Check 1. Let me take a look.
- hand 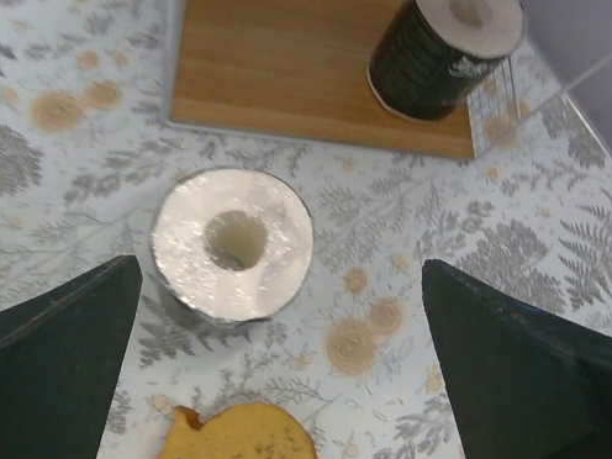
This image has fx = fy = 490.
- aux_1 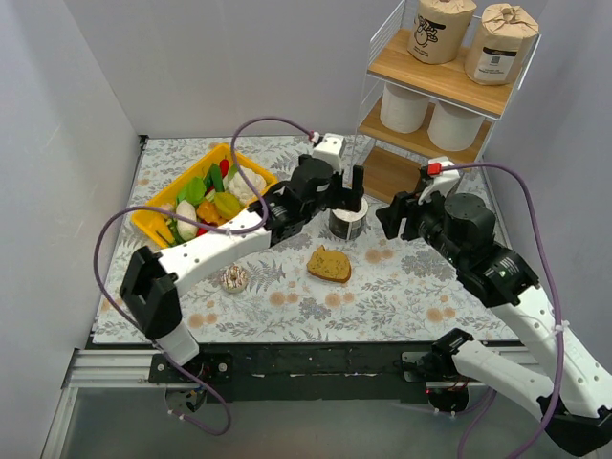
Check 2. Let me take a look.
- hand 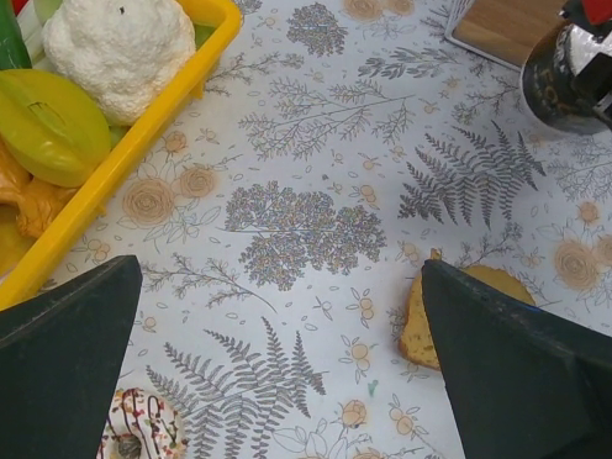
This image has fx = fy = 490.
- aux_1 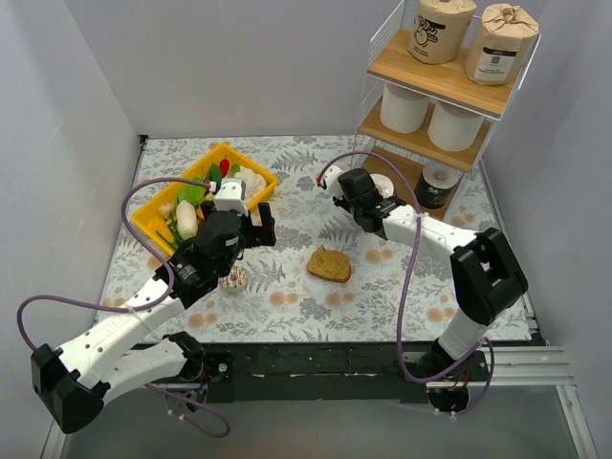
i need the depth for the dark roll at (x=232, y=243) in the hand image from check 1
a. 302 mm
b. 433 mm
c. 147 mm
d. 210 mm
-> a
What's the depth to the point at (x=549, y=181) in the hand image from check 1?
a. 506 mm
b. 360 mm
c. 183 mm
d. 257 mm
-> a
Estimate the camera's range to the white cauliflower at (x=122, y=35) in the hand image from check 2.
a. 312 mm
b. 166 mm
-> a
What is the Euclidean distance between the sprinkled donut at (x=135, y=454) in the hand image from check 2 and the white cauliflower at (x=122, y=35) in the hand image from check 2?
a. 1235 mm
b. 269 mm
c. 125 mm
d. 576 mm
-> b
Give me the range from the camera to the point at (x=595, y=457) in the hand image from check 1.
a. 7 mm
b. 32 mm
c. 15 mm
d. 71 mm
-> d
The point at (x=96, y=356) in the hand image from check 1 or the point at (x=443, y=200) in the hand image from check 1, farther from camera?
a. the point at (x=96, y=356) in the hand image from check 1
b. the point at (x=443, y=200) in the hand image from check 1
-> b
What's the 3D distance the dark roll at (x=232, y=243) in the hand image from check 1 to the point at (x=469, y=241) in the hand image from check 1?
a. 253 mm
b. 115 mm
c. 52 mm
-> a
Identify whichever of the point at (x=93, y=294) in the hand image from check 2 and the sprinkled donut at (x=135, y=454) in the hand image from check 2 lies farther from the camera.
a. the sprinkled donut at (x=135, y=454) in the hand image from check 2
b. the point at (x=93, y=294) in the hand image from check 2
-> a
